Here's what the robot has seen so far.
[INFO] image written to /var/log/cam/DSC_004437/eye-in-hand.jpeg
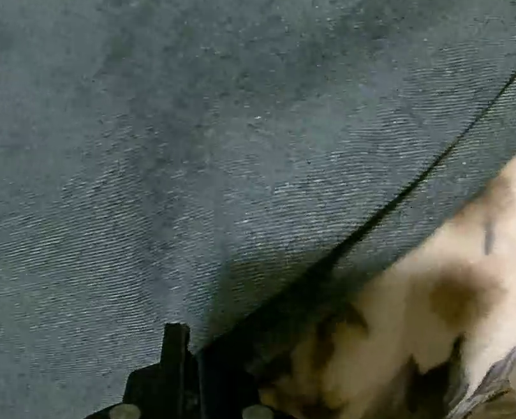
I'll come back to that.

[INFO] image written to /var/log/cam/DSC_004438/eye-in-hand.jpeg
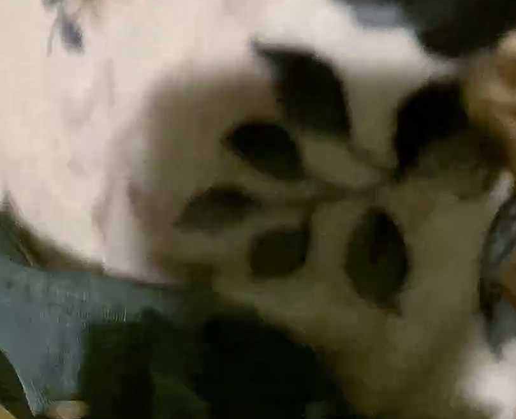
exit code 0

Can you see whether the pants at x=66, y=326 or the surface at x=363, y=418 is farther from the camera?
the pants at x=66, y=326
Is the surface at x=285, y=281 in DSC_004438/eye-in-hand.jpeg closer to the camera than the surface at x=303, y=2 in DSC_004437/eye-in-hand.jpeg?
no
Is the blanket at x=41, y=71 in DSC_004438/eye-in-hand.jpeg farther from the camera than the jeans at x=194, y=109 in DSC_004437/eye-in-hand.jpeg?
yes
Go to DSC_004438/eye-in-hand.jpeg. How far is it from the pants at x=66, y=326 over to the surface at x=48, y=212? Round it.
2 inches
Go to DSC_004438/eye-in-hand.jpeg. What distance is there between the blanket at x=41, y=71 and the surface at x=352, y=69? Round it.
6 inches
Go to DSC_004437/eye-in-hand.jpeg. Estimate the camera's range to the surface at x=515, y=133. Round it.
4 inches
